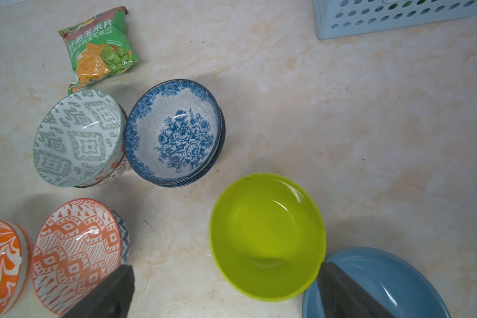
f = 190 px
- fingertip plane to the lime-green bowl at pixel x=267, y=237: 97 millimeters
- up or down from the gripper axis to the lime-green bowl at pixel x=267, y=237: down
